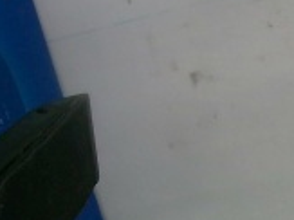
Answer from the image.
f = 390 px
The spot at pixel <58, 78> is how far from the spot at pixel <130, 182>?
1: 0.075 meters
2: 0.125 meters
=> 1
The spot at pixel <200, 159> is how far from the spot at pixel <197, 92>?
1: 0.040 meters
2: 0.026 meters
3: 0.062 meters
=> 1
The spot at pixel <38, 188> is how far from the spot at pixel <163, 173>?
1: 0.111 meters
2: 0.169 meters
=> 2
